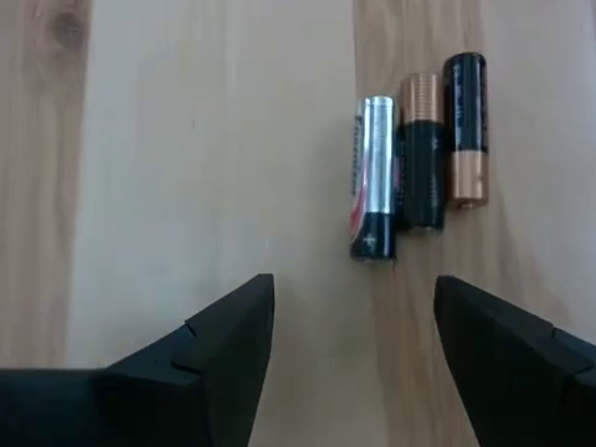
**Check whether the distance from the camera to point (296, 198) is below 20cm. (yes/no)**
Yes.

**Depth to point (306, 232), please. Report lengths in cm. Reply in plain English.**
In camera coordinates, point (306, 232) has a depth of 12.2cm.

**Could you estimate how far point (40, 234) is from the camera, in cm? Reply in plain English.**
Relative to the camera, point (40, 234) sits at a depth of 11.8cm.

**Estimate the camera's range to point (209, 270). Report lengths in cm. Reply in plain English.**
From the viewpoint of this photo, point (209, 270) is 11.9cm away.

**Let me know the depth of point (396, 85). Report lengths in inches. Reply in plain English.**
The camera is separated from point (396, 85) by 5.1in.

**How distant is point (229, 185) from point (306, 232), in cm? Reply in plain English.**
As the crow flies, point (306, 232) to point (229, 185) is 2.7cm.

